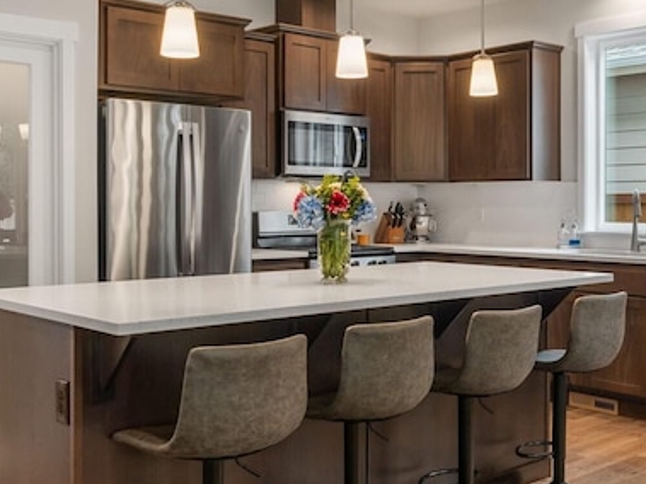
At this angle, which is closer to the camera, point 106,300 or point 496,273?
point 106,300

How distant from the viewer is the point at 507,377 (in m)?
3.06

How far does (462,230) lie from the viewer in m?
6.80

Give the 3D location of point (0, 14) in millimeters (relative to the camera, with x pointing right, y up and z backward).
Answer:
(-1555, 1101, -4177)

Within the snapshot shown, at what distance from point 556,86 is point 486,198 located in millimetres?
1044

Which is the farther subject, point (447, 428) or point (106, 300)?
point (447, 428)

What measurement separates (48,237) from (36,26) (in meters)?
1.06

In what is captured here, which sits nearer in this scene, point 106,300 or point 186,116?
point 106,300

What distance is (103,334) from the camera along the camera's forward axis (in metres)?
2.52

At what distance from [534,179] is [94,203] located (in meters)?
3.00

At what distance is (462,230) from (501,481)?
3.28 metres

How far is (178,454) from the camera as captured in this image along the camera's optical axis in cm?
232

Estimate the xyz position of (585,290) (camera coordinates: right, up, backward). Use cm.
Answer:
(164, -30, -530)

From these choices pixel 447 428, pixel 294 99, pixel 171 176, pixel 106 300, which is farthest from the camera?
pixel 294 99

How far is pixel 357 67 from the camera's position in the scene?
137 inches

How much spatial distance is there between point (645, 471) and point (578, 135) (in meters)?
2.70

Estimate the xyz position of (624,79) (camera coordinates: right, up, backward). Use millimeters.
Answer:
(2087, 1126, -5804)

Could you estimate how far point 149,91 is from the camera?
16.2ft

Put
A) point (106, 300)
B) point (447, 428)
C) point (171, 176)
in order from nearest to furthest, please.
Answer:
1. point (106, 300)
2. point (447, 428)
3. point (171, 176)

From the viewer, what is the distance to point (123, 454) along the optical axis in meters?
2.59

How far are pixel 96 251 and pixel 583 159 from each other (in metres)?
3.38

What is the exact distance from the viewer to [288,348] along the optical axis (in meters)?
2.40

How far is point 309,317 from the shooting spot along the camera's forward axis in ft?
9.79
